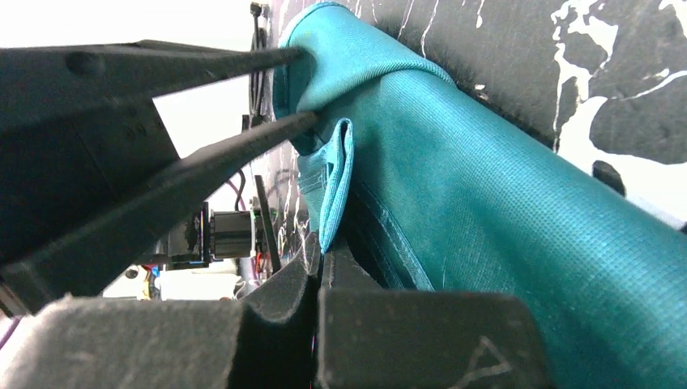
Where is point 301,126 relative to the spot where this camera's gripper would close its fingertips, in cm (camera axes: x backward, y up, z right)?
(-0.3, 4.8, -1.0)

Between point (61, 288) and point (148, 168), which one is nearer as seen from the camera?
point (61, 288)

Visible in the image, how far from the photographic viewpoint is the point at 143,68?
4.53 inches

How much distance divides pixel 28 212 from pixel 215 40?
0.555 metres

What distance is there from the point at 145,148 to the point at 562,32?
6.17 inches

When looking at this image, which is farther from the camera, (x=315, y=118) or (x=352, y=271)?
(x=315, y=118)

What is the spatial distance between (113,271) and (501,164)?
0.393 ft

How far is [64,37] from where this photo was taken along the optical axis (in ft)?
1.714

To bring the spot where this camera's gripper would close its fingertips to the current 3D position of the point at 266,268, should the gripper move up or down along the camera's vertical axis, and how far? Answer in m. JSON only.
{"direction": "down", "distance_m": 0.070}

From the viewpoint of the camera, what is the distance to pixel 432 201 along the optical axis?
0.098 meters

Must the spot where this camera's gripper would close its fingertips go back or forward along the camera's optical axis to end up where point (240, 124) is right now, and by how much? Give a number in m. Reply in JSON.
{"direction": "forward", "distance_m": 0.521}

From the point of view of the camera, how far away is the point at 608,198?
0.060 m

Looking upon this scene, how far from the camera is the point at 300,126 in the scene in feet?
0.498

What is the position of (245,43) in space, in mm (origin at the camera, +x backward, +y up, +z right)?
(-593, 263, -168)

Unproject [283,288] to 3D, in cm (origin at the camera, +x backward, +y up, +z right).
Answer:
(-8.4, -2.2, -1.5)

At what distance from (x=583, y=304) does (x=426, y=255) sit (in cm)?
4.9

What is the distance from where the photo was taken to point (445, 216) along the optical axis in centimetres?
9.3

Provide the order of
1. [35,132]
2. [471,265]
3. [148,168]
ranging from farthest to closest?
[148,168] > [35,132] > [471,265]

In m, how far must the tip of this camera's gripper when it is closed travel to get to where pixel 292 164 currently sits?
0.180

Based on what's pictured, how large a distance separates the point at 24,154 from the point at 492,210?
0.135 meters

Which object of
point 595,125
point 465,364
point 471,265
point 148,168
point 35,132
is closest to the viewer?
point 465,364

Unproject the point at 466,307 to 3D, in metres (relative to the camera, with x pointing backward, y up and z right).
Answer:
(-0.033, -0.010, 0.011)

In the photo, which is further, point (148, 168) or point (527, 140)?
point (148, 168)

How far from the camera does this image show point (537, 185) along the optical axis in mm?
67

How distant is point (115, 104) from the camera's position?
11.3cm

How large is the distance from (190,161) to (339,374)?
0.424 ft

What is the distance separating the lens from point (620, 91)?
0.062 meters
